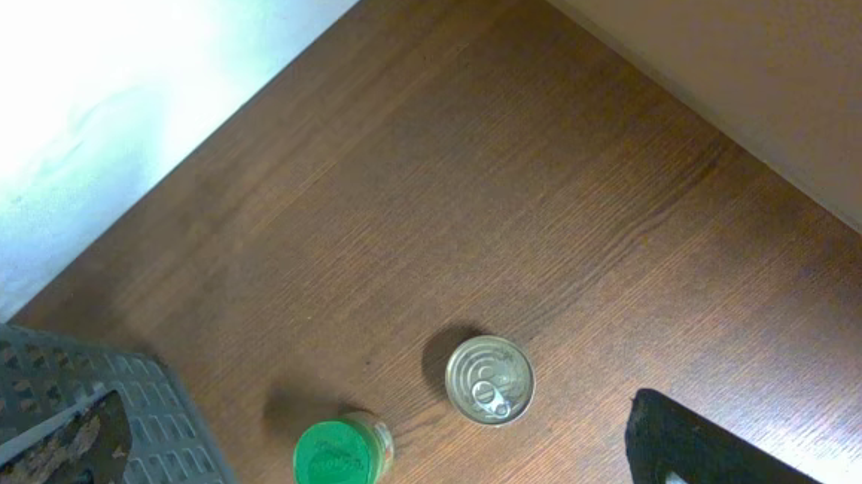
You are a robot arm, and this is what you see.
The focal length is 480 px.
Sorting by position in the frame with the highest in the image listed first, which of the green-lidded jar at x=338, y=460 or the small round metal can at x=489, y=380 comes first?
the small round metal can

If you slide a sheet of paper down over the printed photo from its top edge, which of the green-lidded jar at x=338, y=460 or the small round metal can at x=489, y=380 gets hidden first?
the small round metal can

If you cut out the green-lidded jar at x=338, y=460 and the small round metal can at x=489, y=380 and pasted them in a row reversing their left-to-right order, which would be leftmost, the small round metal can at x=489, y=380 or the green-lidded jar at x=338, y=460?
the small round metal can

